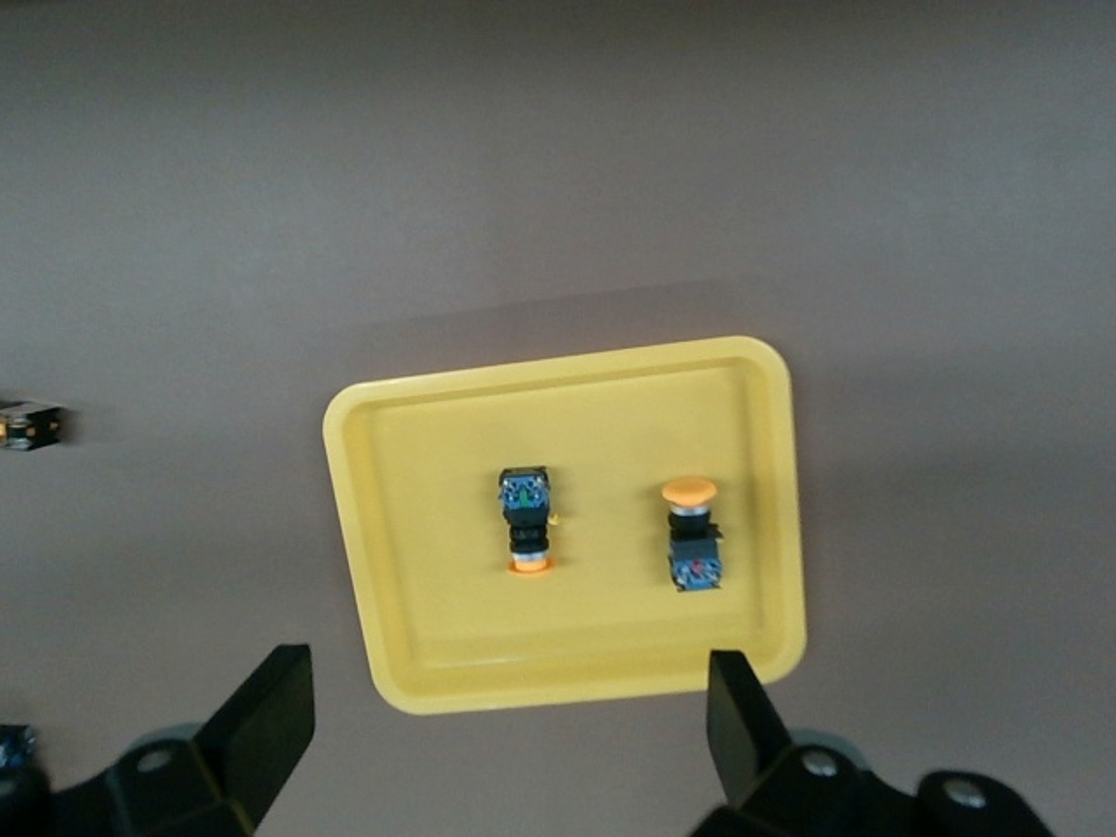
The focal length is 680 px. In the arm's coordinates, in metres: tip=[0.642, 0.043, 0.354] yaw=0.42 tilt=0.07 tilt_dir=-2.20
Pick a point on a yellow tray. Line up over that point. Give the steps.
Yellow tray: pixel (462, 632)
Spot straight below the gripper: (572, 430)
Gap right in the picture ≈ -0.090 m
Gap up in the picture ≈ -0.167 m
Picture right, in the arm's axes = (cos(yaw), sin(yaw)) = (cos(0.42), sin(0.42)) = (0.913, 0.408)
Picture up, in the arm's axes = (-sin(yaw), cos(yaw)) = (-0.408, 0.913)
Move = gap right × picture right + gap up × picture up = -0.090 × (0.913, 0.408) + (-0.167) × (-0.408, 0.913) = (-0.014, -0.189) m
Target = tip + move = (0.642, 0.043) + (-0.014, -0.189) = (0.628, -0.146) m
Distance to move = √((-0.014)² + (-0.189)²) = 0.190 m
Lined up to begin with (within 0.02 m)? 0.190 ≥ 0.02, so no
